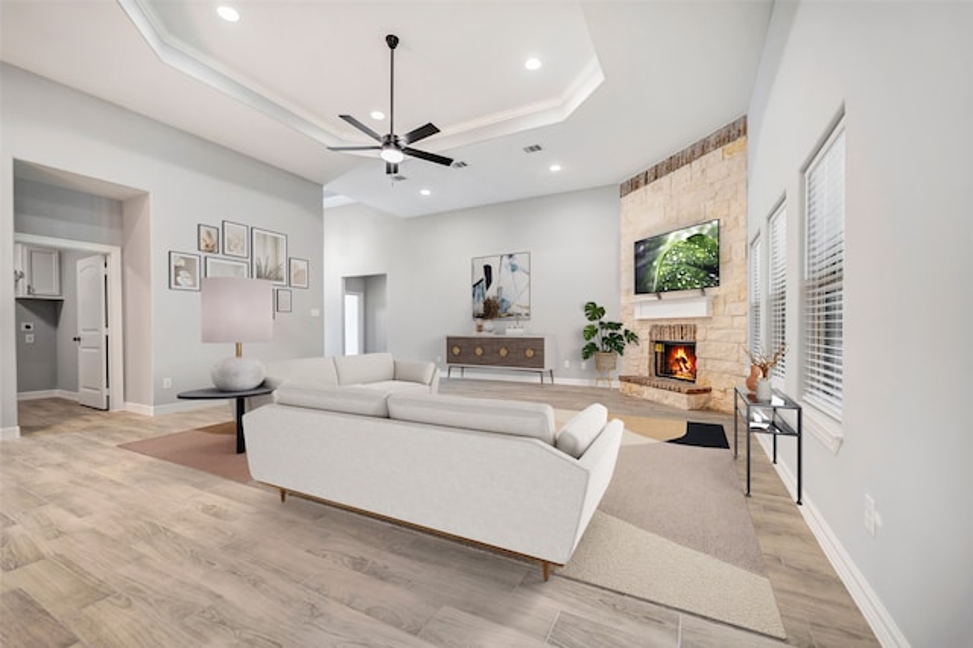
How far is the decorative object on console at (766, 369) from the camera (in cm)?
278.5
